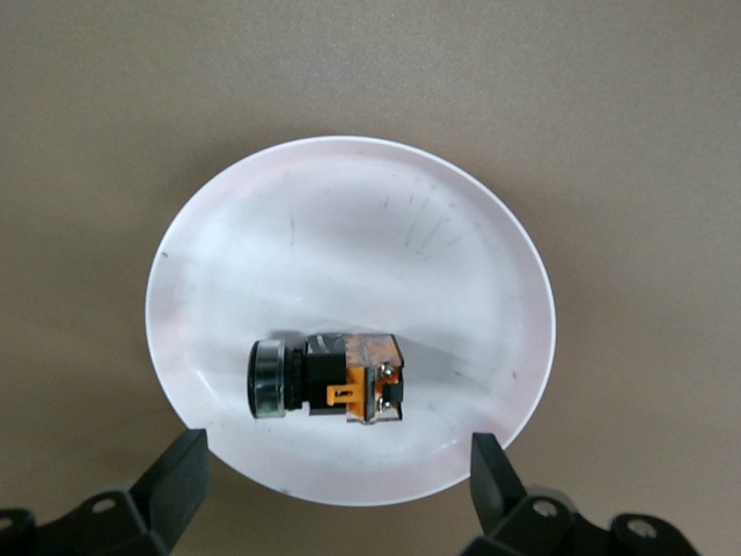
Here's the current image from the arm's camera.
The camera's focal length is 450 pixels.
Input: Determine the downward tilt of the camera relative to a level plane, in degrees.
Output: 70 degrees
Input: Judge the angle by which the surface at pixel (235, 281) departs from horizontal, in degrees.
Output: 6 degrees
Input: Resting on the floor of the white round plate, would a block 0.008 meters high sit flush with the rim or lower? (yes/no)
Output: yes
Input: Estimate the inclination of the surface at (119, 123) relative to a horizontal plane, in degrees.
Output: 0 degrees
